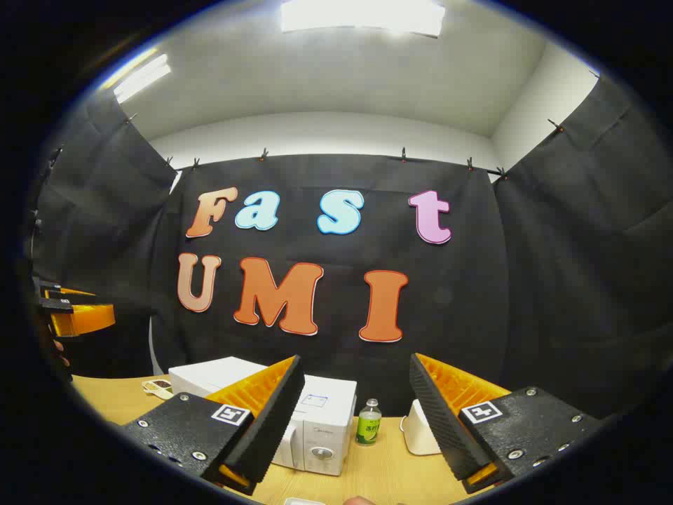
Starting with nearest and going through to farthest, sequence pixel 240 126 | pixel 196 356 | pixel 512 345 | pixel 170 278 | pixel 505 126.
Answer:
1. pixel 512 345
2. pixel 196 356
3. pixel 170 278
4. pixel 505 126
5. pixel 240 126

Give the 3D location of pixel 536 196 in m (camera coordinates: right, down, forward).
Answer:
(0.870, -0.296, 0.653)

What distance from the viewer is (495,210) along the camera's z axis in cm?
82.4

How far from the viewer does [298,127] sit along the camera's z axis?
1827mm

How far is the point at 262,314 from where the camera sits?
758mm

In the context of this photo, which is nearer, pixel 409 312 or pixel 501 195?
pixel 409 312

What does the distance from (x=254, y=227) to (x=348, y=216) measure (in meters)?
0.397

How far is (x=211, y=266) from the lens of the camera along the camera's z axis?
85.2 cm

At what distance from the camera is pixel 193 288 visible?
0.828m

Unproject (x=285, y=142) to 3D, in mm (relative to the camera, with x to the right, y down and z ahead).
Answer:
(-475, -1111, 1745)

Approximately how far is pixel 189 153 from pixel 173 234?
1.654 meters

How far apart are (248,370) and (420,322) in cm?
58.2

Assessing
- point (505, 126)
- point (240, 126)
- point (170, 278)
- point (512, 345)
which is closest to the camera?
point (512, 345)

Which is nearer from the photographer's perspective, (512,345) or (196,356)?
(512,345)

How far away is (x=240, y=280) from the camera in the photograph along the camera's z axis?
2.676 ft

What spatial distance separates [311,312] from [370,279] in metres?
0.244

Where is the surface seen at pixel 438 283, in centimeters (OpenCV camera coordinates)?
(36.6, 12.7, 73.7)

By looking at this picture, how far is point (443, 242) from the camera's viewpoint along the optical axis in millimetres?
790

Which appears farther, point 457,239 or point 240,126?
point 240,126

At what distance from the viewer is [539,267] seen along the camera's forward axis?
587 millimetres

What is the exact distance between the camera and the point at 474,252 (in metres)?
0.763

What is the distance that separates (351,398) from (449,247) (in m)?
0.684

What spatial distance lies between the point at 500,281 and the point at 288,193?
3.243 ft
